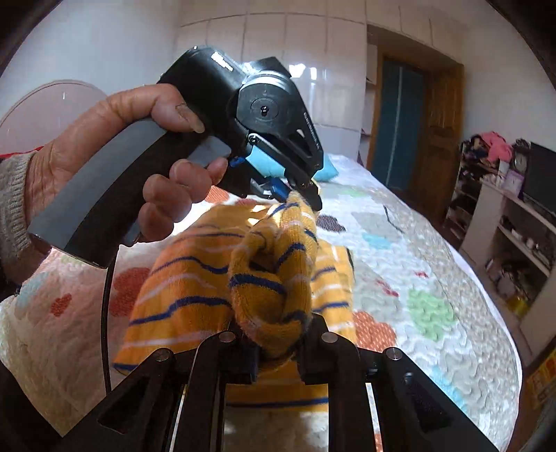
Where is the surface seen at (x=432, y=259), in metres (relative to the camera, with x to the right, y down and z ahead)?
(0.273, 0.035, 0.295)

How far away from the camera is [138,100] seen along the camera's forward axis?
71 millimetres

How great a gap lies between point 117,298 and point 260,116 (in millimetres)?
247

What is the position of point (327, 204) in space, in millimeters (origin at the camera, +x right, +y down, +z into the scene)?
(120, -78, 471)

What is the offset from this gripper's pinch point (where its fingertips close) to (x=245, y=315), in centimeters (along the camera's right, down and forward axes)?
(-1.3, -0.5, -4.6)

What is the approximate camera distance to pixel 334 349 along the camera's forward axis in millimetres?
71

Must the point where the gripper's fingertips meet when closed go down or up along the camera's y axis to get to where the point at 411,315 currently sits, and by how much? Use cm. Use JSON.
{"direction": "down", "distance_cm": 5.3}

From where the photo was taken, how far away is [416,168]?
2.485m

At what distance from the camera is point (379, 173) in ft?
9.361

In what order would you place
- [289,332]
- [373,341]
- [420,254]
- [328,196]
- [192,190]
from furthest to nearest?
[328,196] > [420,254] > [373,341] > [192,190] > [289,332]

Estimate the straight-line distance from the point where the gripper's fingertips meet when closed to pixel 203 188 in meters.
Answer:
0.079

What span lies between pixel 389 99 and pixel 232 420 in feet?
11.389

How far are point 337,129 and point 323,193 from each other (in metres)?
1.779

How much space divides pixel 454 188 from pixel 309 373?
8.519ft

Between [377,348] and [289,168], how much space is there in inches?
7.08

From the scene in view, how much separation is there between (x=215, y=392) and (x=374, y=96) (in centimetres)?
304.7

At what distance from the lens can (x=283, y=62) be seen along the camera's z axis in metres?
1.588

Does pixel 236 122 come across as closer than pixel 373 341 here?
Yes

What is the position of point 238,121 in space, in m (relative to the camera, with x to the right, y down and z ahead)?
(-0.022, -0.070, 0.113)

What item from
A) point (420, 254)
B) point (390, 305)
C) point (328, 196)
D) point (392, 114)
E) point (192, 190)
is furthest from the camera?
point (392, 114)

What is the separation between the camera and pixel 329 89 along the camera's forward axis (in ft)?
5.558

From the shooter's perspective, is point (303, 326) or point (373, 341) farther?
point (373, 341)

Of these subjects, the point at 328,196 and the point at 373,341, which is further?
the point at 328,196

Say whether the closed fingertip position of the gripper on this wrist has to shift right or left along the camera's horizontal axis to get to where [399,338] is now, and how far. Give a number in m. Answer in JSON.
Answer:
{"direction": "right", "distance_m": 0.127}

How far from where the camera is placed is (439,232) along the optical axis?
167.1cm

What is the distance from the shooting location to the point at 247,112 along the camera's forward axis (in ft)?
0.345

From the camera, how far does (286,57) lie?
155.5 cm
